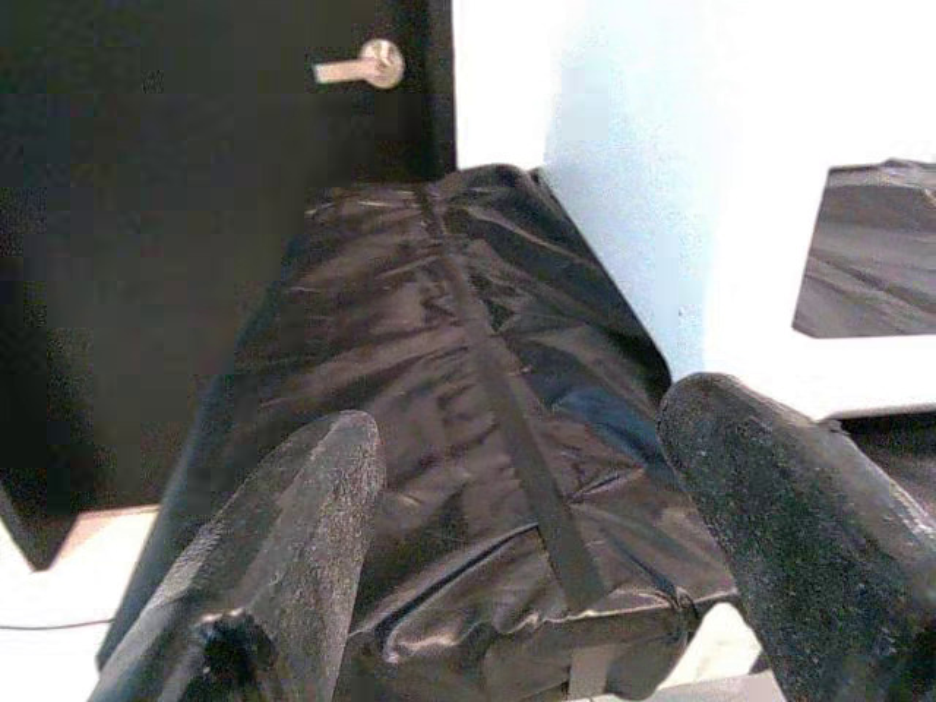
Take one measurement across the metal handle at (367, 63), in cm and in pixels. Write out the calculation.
True size ≈ 12.0 cm
Endpoints: (319, 63), (404, 63)
Size in the image = 404 − 319 = 85 px
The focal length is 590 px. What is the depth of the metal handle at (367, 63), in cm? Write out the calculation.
Distance = focal length × true size ÷ size in the image = 590 × 12.0 ÷ 85 = 83.3 cm
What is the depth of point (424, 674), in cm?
21.3
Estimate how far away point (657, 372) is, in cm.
33.3
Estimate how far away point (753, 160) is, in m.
0.243
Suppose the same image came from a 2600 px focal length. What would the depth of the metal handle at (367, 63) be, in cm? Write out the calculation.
Distance = focal length × true size ÷ size in the image = 2600 × 12.0 ÷ 85 = 367.1 cm
